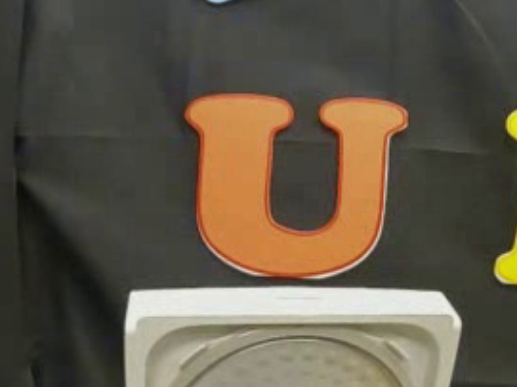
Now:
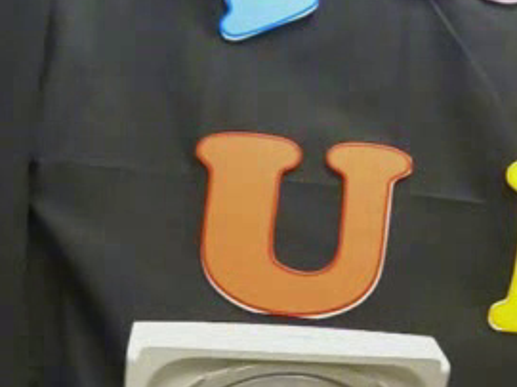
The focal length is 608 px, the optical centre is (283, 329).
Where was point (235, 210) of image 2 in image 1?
[229, 173]
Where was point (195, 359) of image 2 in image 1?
[196, 327]
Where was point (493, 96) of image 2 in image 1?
[487, 46]
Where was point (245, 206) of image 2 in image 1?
[238, 168]
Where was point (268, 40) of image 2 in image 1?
[252, 1]
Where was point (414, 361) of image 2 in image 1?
[424, 317]
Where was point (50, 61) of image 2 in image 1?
[30, 35]
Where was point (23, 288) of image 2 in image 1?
[19, 266]
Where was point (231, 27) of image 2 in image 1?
out of view
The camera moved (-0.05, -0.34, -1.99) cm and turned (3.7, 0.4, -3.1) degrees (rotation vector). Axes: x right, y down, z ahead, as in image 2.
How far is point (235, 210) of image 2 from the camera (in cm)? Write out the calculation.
Match in image 1: (229, 173)
Lens distortion: too large to triangulate
Estimated depth ≈ 93.3 cm
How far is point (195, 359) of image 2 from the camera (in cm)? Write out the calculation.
Match in image 1: (196, 327)
Lens distortion: small
With the camera's turn undone = (196, 327) rotated by (-3.7, -0.4, 3.1) degrees = (191, 361)
Parallax in x = 191 - 195 = -4 px, too small to triangulate
Estimated depth ≈ 41.1 cm
